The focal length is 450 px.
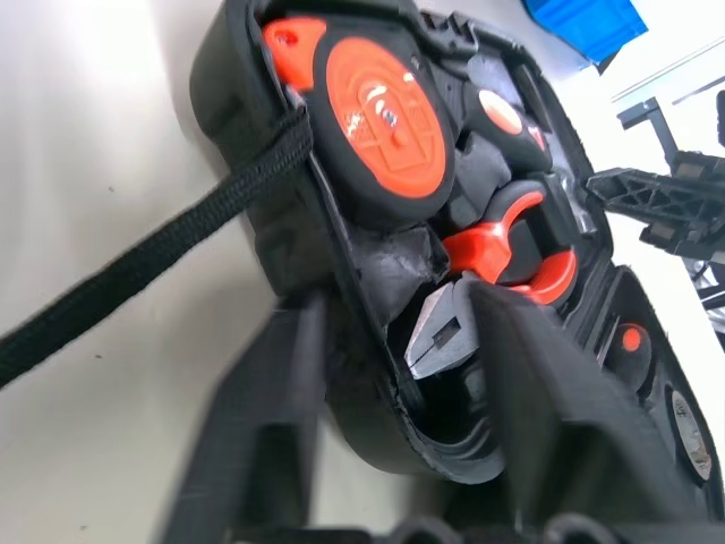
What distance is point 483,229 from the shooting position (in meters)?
0.15

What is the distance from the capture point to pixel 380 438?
103 millimetres

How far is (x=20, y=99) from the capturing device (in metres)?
0.09

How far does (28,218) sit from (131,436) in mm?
47

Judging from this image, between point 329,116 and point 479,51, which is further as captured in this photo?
point 479,51

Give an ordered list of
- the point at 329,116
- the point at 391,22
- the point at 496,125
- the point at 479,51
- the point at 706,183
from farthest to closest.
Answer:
the point at 706,183, the point at 479,51, the point at 496,125, the point at 391,22, the point at 329,116

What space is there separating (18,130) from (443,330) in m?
0.11

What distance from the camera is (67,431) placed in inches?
3.10

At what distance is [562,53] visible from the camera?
1.734 feet

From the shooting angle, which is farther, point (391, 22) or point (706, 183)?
point (706, 183)

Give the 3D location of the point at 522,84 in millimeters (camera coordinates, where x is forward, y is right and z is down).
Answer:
(260, 94, -111)

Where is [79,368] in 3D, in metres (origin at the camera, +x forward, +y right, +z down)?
(0.083, -0.053, 0.018)

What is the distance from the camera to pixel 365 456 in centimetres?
11.4

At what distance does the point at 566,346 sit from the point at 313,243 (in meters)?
0.06

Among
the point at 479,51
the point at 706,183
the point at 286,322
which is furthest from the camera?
the point at 706,183

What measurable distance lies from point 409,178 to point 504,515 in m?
0.08

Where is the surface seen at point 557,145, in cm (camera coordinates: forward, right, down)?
(26.2, 11.5, -7.5)

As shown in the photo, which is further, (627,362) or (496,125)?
(627,362)

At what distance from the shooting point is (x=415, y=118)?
125 millimetres

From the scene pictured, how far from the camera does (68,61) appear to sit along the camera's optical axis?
4.02 inches

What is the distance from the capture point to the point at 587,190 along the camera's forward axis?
0.887 ft

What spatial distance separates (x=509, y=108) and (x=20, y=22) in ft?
0.60

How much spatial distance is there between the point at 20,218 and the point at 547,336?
98 millimetres
